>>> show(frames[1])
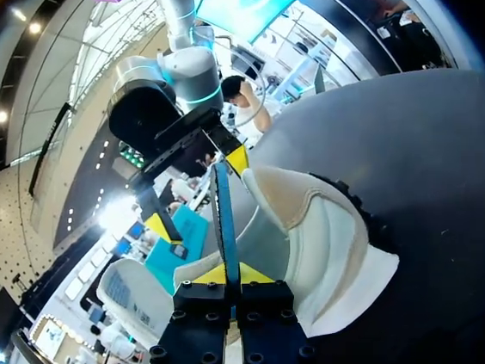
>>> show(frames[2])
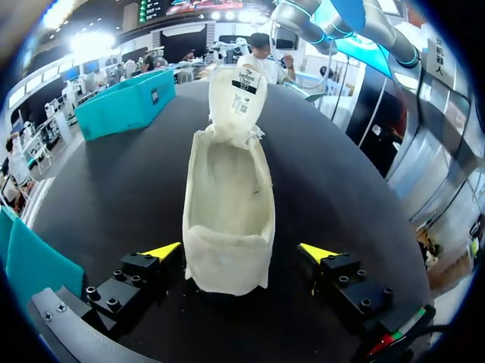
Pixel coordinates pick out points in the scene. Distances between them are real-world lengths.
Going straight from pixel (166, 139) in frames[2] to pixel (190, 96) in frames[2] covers 1.2ft.
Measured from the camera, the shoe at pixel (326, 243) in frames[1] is 0.3ft away.
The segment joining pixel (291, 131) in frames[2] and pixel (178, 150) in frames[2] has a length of 1.0ft.
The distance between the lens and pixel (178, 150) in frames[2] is 1.0ft.
